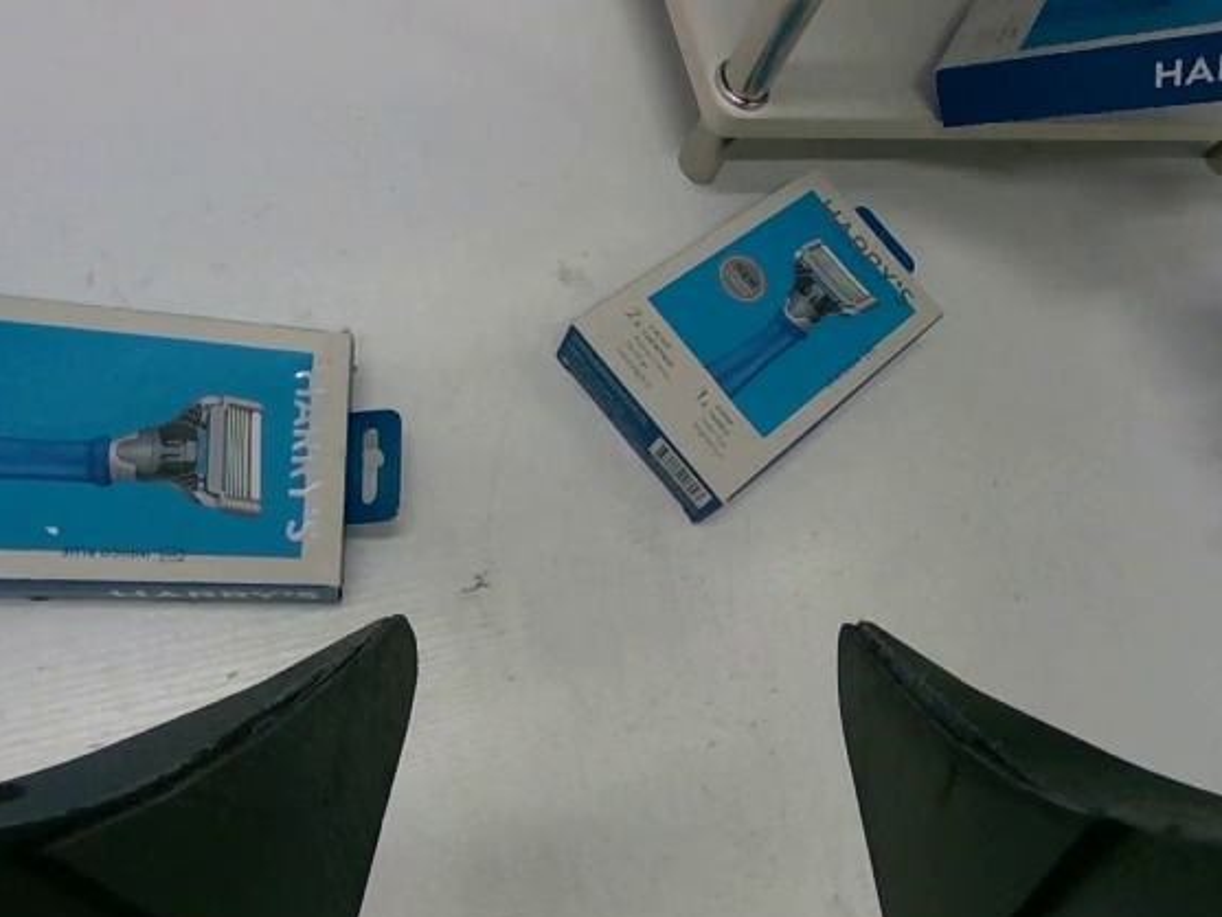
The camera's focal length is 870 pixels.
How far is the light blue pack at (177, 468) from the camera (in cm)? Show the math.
True size ≈ 11.4 cm
Edge pixels: (176, 597), (179, 316)
Size in pixels = sqrt((179 - 176)^2 + (597 - 316)^2) = 281 px
Depth = focal length * true size / size in pixels = 870 * 11.4 / 281 = 35.3 cm
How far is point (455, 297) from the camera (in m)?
0.424
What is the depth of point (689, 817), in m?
0.393
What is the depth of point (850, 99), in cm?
46.3
